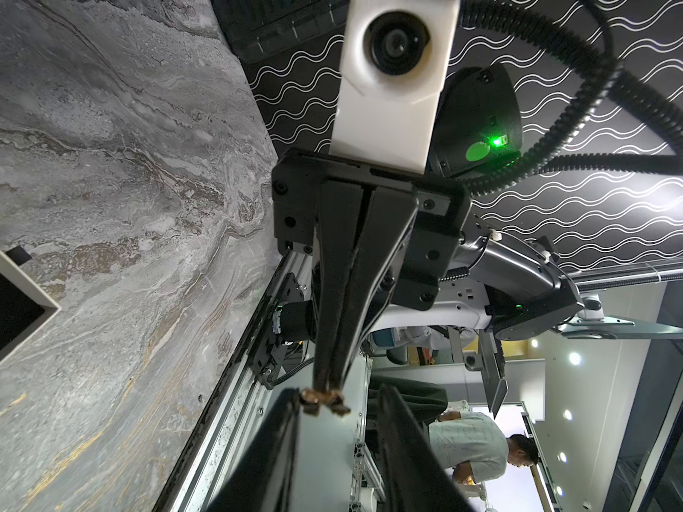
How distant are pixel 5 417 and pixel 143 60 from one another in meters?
0.336

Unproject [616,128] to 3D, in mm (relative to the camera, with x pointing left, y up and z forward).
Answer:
(-501, 218, 511)

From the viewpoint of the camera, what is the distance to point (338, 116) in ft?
0.429

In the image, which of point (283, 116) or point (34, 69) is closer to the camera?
point (34, 69)

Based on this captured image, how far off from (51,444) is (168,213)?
209mm

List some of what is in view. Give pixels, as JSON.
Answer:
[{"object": "earring", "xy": [325, 399]}]

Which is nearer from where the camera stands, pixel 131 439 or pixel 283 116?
pixel 131 439

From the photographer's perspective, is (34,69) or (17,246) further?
(34,69)

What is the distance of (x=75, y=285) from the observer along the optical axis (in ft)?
0.762

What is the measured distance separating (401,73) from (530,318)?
0.346 m

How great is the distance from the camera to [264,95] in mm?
587

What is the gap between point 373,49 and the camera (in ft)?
0.364

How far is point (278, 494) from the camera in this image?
0.070 m

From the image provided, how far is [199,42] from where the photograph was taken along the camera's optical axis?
0.419 m

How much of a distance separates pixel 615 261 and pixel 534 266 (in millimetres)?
514

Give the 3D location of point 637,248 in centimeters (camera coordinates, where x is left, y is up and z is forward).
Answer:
(-64.6, 1.5, 62.4)

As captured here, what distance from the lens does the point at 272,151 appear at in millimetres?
597

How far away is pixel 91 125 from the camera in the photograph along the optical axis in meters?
0.259
